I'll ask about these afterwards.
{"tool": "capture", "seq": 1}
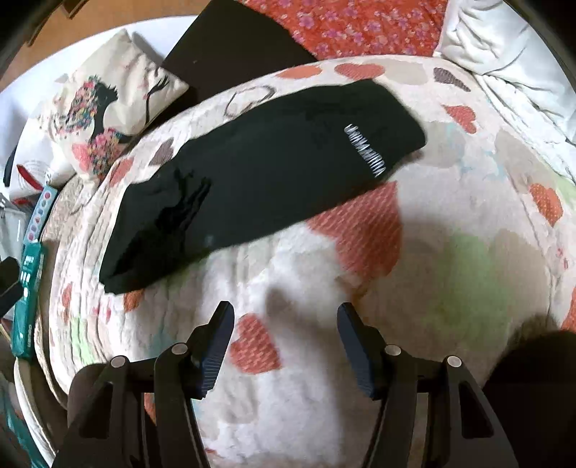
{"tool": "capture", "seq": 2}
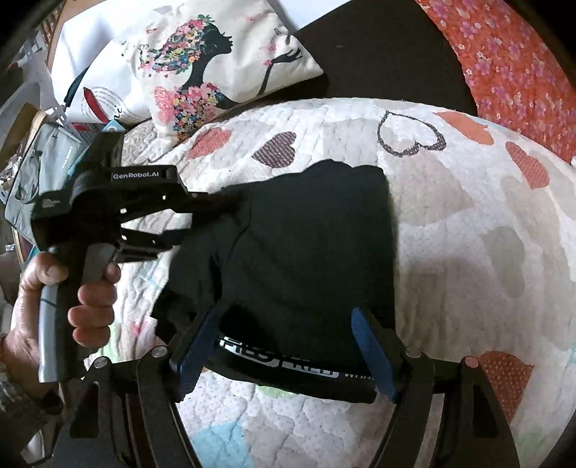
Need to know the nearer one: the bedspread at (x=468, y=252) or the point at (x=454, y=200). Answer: The bedspread at (x=468, y=252) is nearer the lens.
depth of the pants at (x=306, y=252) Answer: I'd say 163 millimetres.
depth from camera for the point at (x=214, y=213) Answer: 207 millimetres or so.
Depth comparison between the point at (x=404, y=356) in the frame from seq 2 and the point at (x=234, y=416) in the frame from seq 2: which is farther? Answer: It would be the point at (x=234, y=416) in the frame from seq 2.
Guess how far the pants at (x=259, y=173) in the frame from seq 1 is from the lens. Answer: Around 192 millimetres.
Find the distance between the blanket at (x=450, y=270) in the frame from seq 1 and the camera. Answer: Roughly 131 millimetres.
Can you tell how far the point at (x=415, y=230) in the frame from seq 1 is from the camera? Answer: The camera is 152 millimetres from the point at (x=415, y=230) in the frame from seq 1.
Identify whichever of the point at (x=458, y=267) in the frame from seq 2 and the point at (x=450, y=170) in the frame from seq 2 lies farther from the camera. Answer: The more distant is the point at (x=450, y=170) in the frame from seq 2.
